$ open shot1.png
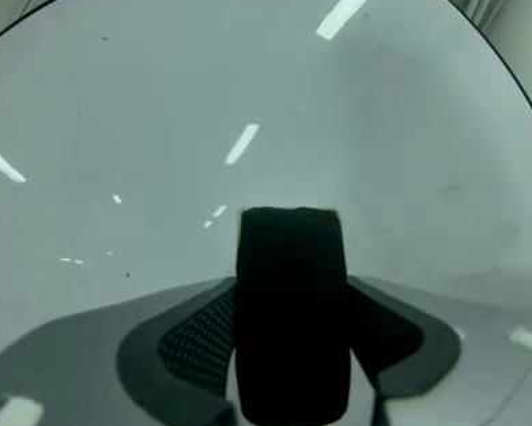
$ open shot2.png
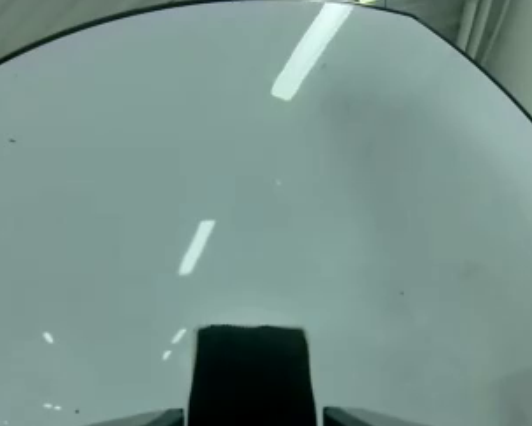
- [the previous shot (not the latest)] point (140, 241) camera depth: 6.3 inches
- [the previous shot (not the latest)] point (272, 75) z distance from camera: 6.7 inches
